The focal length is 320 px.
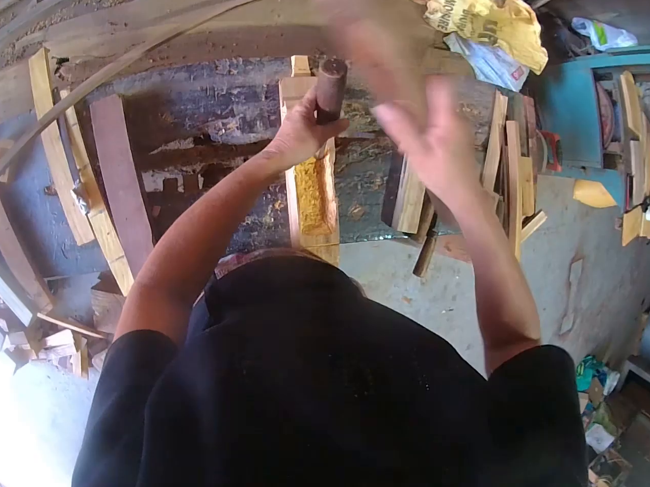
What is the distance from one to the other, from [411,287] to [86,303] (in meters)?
1.57

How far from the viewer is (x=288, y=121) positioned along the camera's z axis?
369 millimetres

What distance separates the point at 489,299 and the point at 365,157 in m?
0.40

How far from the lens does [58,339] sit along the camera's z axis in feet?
3.41

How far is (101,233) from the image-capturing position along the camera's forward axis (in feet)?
1.65

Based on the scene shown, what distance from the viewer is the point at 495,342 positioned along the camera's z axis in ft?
1.07

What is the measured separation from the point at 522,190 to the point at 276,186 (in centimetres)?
62.2

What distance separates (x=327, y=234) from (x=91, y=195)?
476 millimetres

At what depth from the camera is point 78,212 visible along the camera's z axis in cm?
48.1

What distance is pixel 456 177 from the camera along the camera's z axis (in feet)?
0.88

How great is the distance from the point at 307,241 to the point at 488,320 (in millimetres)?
344

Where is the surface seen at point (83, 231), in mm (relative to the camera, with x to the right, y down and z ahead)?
(-477, -34, 488)

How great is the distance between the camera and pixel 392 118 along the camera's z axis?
0.849 ft

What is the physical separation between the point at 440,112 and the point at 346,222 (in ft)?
1.31

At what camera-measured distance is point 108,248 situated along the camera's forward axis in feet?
1.68

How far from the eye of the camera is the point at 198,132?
1.769ft

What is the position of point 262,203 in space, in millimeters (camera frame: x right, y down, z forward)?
(-120, -77, 590)

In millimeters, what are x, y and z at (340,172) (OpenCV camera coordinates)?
(32, -142, 618)
